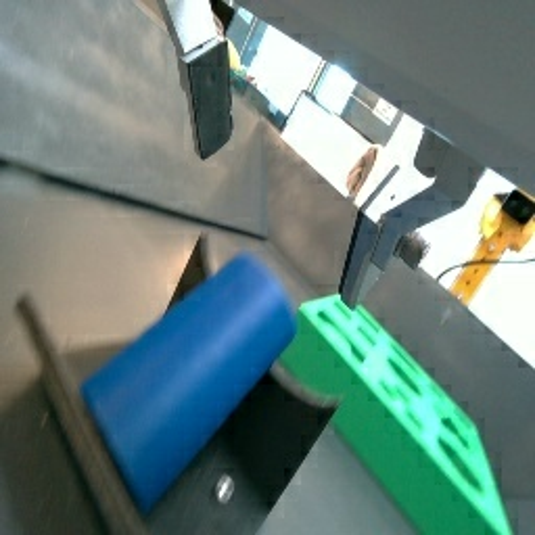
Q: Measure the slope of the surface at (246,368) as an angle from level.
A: Roughly 60°
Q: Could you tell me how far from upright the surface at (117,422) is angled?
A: Roughly 52°
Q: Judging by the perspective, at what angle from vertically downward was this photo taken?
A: Roughly 75°
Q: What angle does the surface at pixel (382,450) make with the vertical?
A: Roughly 1°
